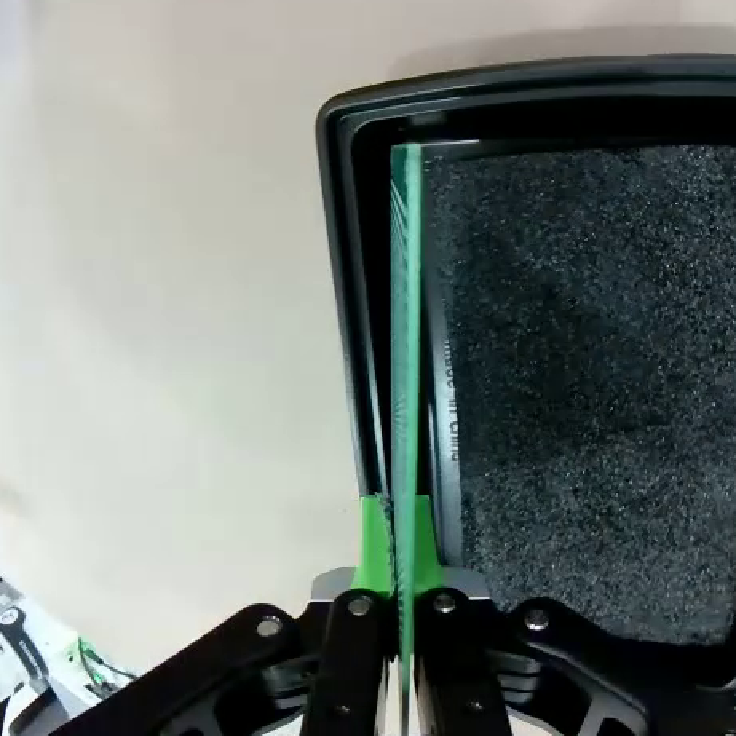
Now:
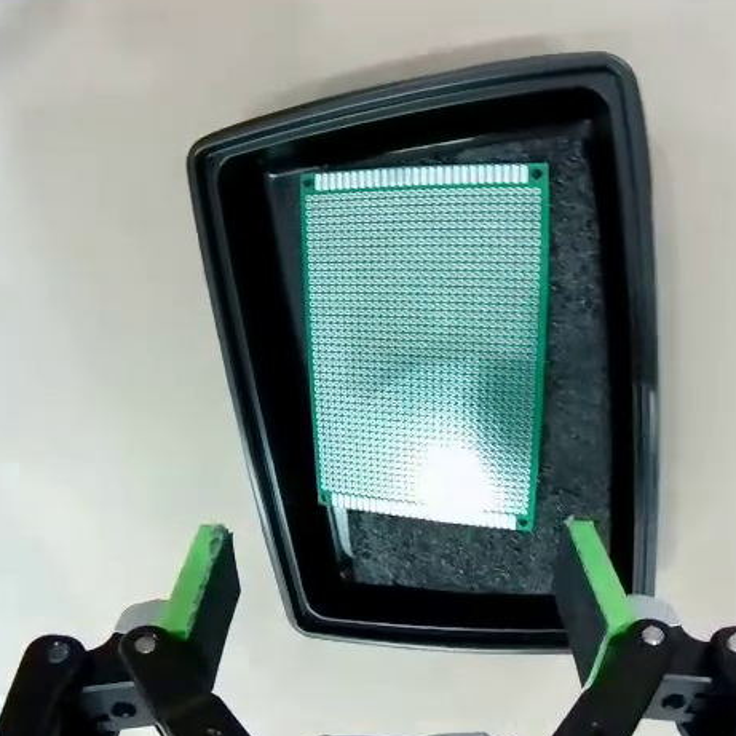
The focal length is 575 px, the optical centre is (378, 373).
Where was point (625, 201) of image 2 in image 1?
out of view
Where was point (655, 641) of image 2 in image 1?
on the gripper
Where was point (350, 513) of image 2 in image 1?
[463, 528]
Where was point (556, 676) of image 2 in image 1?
hidden
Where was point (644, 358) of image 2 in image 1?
out of view
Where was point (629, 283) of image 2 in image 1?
out of view
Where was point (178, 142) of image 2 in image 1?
[300, 94]
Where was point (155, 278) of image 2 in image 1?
[267, 245]
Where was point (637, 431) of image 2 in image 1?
out of view
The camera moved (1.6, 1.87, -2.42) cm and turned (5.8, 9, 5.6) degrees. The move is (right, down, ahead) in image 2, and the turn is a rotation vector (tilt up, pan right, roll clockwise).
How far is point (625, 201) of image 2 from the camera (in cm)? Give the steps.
In image 1: out of view, so can't triangulate
Estimated depth ≈ 14.0 cm
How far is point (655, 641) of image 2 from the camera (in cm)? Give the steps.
In image 1: it moves with the camera, so can't triangulate
Estimated depth ≈ 8.4 cm
